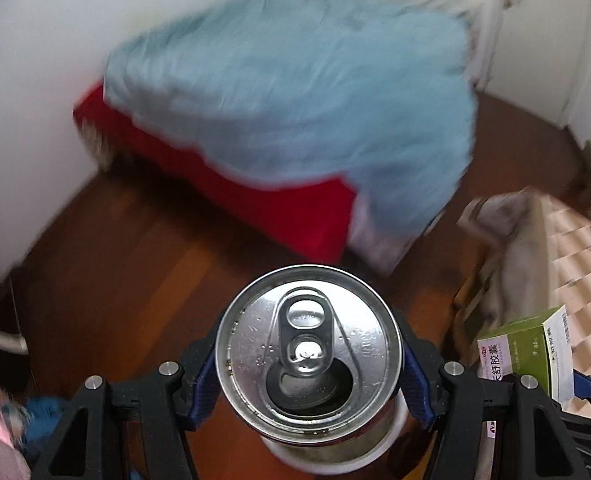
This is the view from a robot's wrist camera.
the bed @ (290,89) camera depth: 44.0 cm
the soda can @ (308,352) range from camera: 7.8 cm
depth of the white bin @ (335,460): 33.3 cm
